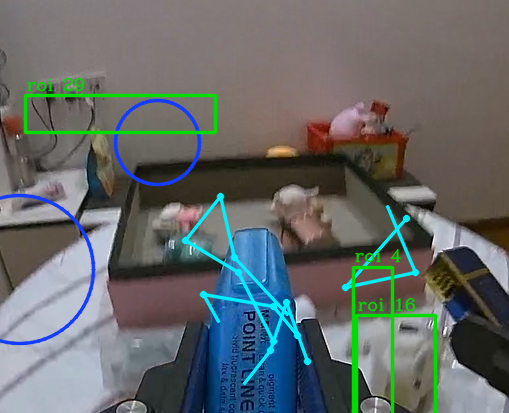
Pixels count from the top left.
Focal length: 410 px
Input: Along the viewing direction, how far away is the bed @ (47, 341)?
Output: 29.0 cm
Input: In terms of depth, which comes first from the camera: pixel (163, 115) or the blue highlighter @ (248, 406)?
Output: the blue highlighter @ (248, 406)
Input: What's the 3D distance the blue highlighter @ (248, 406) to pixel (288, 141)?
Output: 148.2 cm
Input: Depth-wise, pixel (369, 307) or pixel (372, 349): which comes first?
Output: pixel (372, 349)
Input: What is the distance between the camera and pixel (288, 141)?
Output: 154.1 cm
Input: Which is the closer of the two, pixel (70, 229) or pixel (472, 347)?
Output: pixel (472, 347)
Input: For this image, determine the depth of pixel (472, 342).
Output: 11.9 cm
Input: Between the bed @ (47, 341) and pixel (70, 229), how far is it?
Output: 90.3 cm
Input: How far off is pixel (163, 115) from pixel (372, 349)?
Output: 130.5 cm
